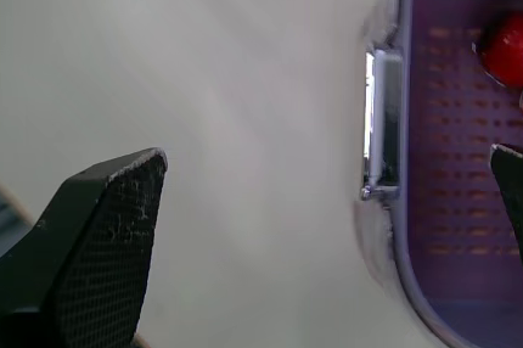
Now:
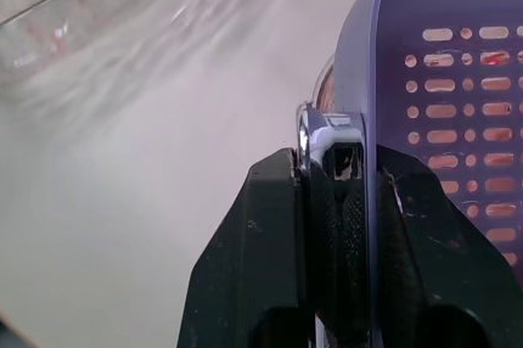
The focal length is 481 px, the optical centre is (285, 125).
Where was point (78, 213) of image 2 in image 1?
[76, 60]
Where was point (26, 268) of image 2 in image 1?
[8, 110]
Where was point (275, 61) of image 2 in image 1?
out of view
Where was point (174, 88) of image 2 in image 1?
out of view
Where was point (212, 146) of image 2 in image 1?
[242, 16]
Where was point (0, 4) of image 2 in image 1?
out of view
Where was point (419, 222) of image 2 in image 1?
on the gripper
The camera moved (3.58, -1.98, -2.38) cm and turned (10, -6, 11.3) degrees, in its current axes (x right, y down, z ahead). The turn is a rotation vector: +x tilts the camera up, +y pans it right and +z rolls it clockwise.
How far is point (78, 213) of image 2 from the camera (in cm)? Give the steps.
In image 1: (76, 60)
Lens distortion: small
Corrected for the turn = (76, 60) rotated by (-10, 6, -11.3) degrees = (133, 180)
Shift in x = 133 − 78 = 55 px
Pixels from centre = 133 − 285 = -152 px
Depth = (focal length × move right − pixels from centre × move ahead) / shift = (481 × 3.58 − (-152) × (-2.38)) / 55 = (1721.98 − 361.76) / 55 = 1360.22 / 55 = 24.7 cm
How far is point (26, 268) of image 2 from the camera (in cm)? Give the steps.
In image 1: (8, 110)
Lens distortion: small
Corrected for the turn = (8, 110) rotated by (-10, 6, -11.3) degrees = (77, 241)
Shift in x = 77 − 26 = 51 px
Pixels from centre = 77 − 285 = -208 px
Depth = (focal length × move right − pixels from centre × move ahead) / shift = (481 × 3.58 − (-208) × (-2.38)) / 51 = (1721.98 − 495.04) / 51 = 1226.94 / 51 = 24.1 cm
